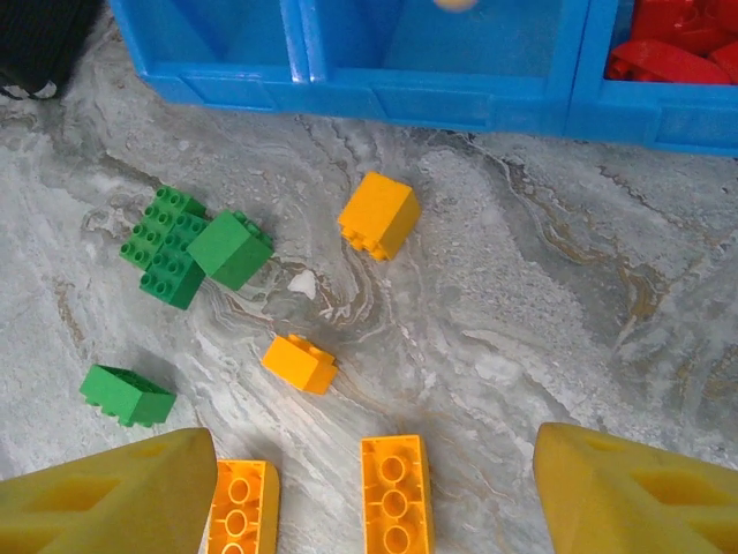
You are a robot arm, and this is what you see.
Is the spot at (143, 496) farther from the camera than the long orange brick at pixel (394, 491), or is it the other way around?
the long orange brick at pixel (394, 491)
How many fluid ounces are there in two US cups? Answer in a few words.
16 fluid ounces
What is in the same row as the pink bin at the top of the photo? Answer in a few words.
The bins are blue, not pink.
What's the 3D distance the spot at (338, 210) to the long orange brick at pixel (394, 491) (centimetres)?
18.0 centimetres
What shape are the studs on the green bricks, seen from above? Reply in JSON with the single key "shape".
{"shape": "round"}
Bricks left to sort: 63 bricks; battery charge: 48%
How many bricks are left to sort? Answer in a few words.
63 bricks
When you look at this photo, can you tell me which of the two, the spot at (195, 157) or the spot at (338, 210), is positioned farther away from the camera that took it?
the spot at (195, 157)
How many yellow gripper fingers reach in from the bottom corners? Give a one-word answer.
Two
